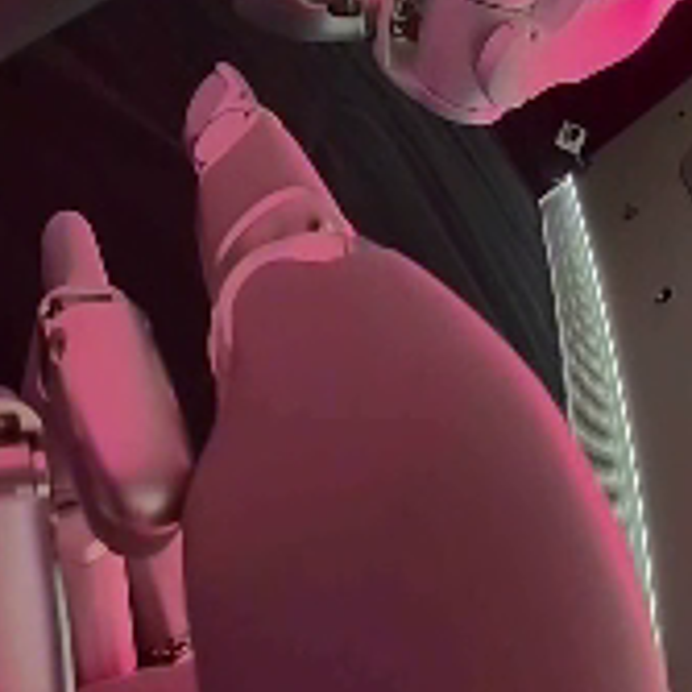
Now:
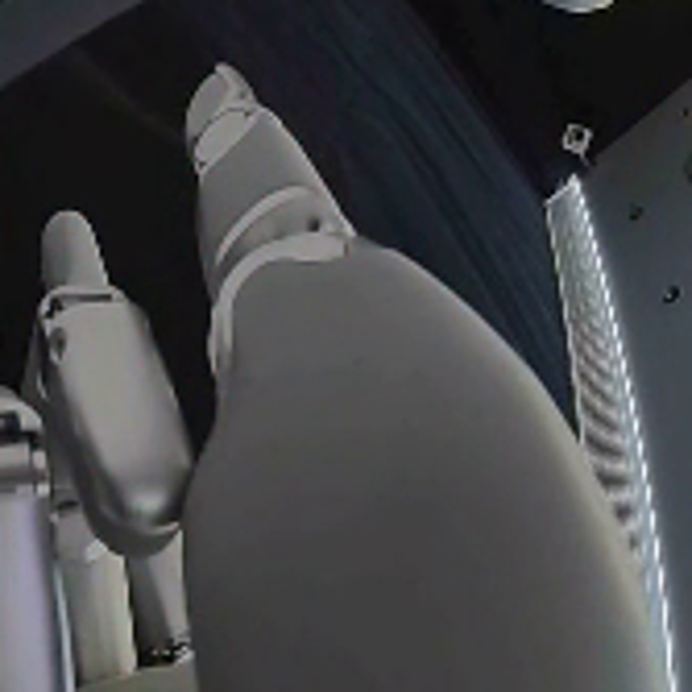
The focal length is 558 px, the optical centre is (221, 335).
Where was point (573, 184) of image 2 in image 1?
[568, 183]
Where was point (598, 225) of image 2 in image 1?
[592, 225]
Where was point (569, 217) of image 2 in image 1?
[563, 215]
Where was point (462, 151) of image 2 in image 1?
[456, 148]
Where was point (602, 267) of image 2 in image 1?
[595, 263]
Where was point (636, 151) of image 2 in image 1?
[631, 151]
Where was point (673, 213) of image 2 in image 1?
[667, 215]
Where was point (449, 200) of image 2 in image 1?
[443, 197]
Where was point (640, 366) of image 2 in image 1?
[631, 369]
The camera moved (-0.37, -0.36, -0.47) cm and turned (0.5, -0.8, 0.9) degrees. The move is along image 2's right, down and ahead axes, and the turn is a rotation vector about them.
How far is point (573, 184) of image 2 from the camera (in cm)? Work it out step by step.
In image 1: (568, 183)
Lens distortion: too large to triangulate
Estimated depth ≈ 244.7 cm
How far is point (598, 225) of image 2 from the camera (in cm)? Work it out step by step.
In image 1: (592, 225)
Lens distortion: too large to triangulate
Estimated depth ≈ 217.0 cm
